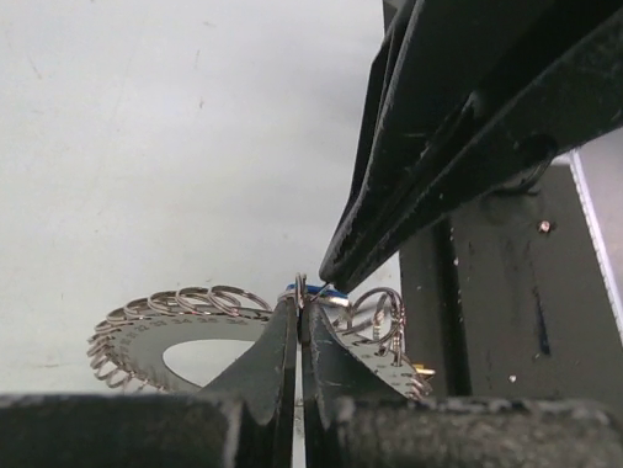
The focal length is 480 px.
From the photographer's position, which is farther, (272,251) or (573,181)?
(573,181)

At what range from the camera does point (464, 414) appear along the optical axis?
1.32 inches

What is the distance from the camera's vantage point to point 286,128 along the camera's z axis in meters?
0.406

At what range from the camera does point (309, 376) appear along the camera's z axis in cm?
9.1

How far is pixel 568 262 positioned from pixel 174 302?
31.7cm

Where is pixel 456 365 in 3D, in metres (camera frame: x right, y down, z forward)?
(0.100, 0.090, 0.328)

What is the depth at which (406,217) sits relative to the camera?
5.02 inches

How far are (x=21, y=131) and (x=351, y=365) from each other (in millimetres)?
375

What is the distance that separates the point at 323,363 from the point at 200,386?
213 mm

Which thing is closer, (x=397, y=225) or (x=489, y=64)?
(x=489, y=64)

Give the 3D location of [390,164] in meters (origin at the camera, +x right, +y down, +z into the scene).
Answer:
(0.020, -0.017, 0.121)

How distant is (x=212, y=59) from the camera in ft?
1.428

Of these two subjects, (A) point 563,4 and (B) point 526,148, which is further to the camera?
(B) point 526,148

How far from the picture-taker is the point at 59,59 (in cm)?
41.1

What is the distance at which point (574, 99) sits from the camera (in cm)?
9.1

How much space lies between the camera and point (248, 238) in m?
0.348

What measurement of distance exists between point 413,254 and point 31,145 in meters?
0.302

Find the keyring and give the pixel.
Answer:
(154, 334)
